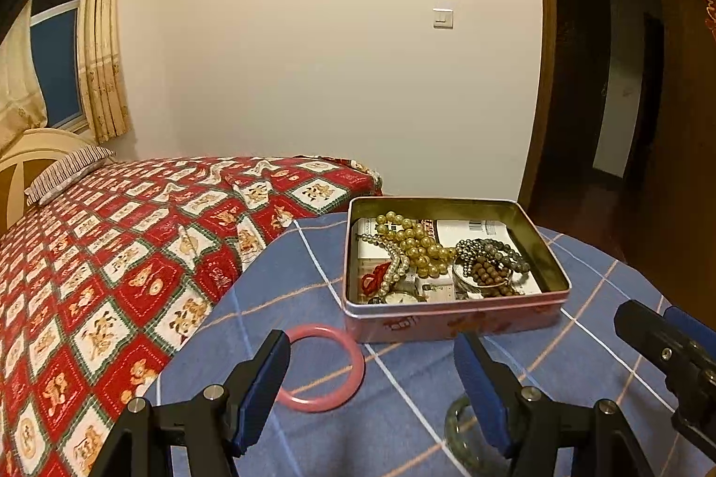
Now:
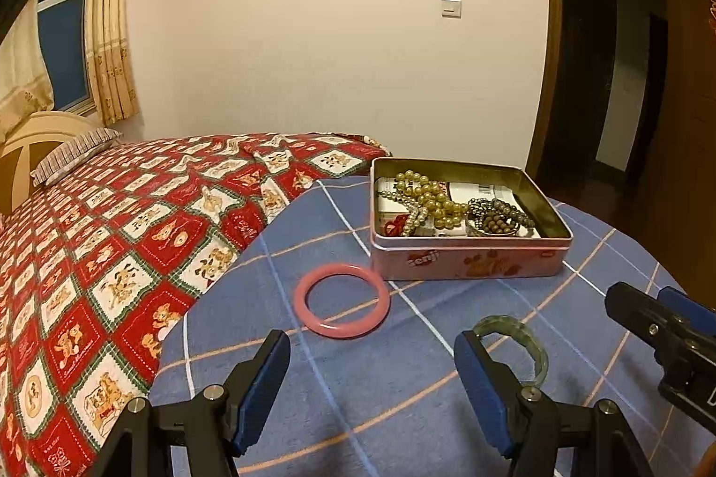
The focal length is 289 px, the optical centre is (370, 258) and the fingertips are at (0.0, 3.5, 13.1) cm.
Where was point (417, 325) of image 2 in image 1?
[393, 398]
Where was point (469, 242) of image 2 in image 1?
[453, 305]
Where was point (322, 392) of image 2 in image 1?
[292, 468]
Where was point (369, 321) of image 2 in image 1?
[341, 392]
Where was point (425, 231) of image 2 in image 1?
[406, 284]
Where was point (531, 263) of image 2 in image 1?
[523, 319]
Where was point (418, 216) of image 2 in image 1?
[398, 269]
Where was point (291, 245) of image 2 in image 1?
[263, 301]
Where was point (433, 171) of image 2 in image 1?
[418, 209]
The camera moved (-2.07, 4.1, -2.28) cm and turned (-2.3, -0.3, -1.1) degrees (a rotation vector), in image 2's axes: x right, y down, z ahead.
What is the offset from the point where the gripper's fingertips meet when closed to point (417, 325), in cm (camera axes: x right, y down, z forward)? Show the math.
Match in image 1: (393, 398)
Lens distortion: too large to triangulate
Depth ~ 21.7 cm
Right of the camera = (x - centre x) * depth / focal length = (417 - 370) * 21.7 / 289 = 3.5 cm
Down from the camera = (y - centre y) * depth / focal length = (325 - 258) * 21.7 / 289 = 5.0 cm
From the fingertips = (right, down, depth) - fingertips = (3.5, 5.0, 21.7) - (0.0, 3.5, 13.1) = (3.5, 1.5, 8.6) cm
Is that point where the fingertips would close? no
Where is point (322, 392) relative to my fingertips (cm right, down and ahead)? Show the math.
Match in image 1: (292, 468)
Lens distortion: too large to triangulate
Depth ~ 17.4 cm
Right of the camera ~ -3.2 cm
Down from the camera ~ 8.8 cm
From the fingertips = (right, down, depth) - fingertips = (-3.2, 8.8, 17.4) - (0.0, 3.5, 13.1) = (-3.2, 5.3, 4.3) cm
Is that point where the fingertips would close? no
